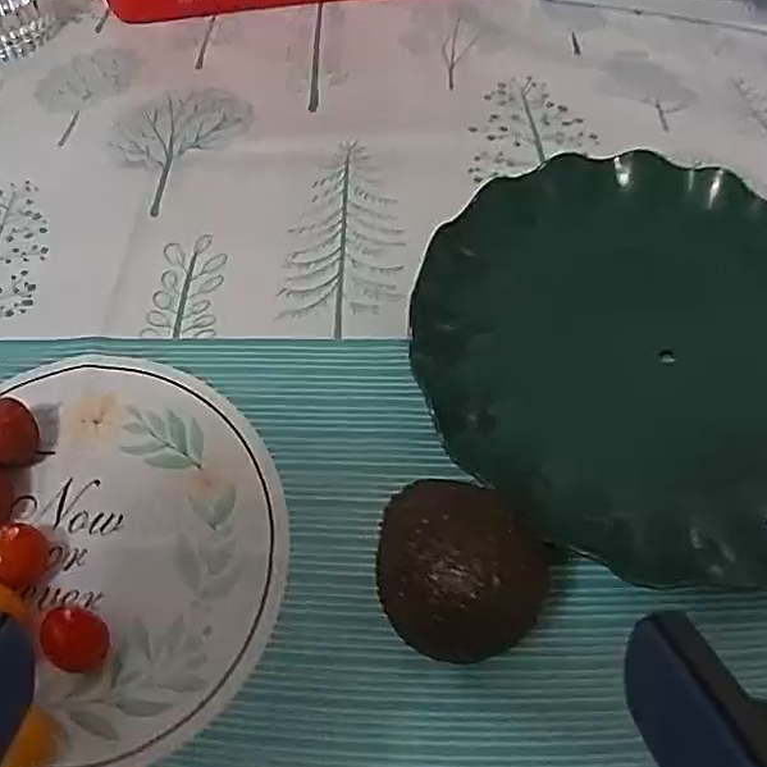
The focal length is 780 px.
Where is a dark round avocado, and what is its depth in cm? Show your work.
Position in the image: (457, 558)
Edges: (454, 663), (469, 483)
Apparent span = √((469 - 454)² + (663 - 483)²) = 181 px
True span ≈ 6.3 cm
Distance = focal length · true span / apparent span = 780 · 6.3 / 181 = 27.1 cm
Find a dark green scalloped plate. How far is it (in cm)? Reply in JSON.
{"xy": [643, 345], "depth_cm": 34.0}
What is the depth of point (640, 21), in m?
0.510
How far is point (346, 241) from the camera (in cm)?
40.5
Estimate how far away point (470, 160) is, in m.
0.432
